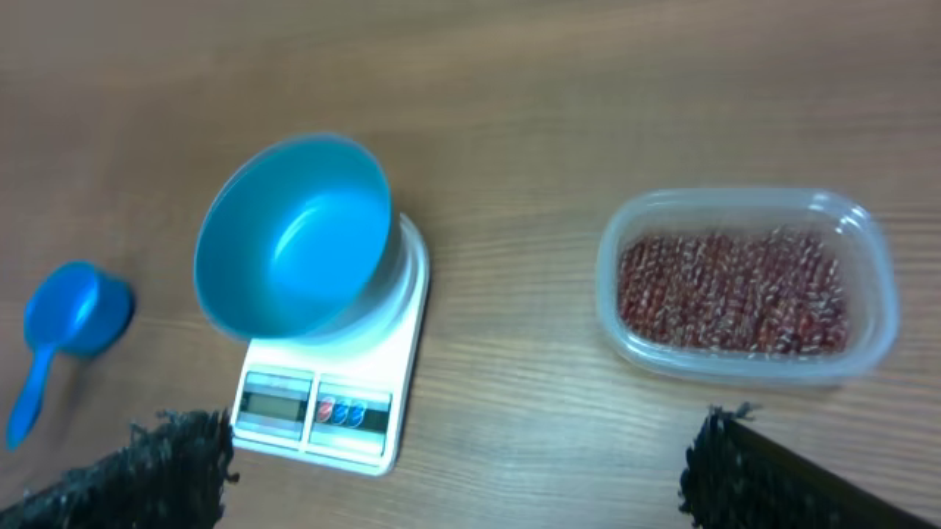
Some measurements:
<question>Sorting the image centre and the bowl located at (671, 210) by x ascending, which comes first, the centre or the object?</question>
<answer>the centre</answer>
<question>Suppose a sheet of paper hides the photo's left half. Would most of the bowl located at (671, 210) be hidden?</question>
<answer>no</answer>
